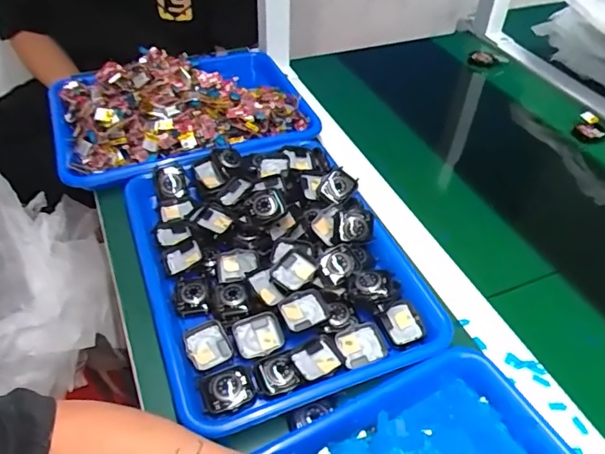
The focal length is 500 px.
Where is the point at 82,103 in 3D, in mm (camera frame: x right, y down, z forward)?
(-296, -166, 679)

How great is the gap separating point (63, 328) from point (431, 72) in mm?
816

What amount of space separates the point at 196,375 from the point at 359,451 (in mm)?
151

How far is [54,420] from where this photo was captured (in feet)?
1.222

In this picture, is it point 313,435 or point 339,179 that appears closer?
point 313,435

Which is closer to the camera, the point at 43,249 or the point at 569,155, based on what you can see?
the point at 43,249

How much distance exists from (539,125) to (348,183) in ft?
1.667

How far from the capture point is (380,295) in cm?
46.8

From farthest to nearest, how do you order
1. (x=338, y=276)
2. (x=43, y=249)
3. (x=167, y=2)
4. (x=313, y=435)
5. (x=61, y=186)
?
(x=167, y=2) → (x=61, y=186) → (x=43, y=249) → (x=338, y=276) → (x=313, y=435)

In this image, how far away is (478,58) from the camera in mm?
875

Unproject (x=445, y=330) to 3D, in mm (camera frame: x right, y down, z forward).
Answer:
(128, 92, 448)

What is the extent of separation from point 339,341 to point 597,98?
63.9 centimetres

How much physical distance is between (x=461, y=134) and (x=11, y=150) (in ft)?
2.939

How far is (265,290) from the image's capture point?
19.41 inches

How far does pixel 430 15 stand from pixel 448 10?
0.061 meters

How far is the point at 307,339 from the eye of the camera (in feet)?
1.485

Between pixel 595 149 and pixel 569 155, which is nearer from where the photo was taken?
pixel 595 149

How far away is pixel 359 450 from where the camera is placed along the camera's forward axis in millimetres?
393

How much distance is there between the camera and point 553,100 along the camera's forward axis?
0.898 metres

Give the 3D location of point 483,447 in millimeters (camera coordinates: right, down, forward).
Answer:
(143, 174, 399)

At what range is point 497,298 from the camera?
51.9 centimetres

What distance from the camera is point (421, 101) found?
3.583ft

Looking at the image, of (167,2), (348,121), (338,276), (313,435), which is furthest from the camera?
(348,121)
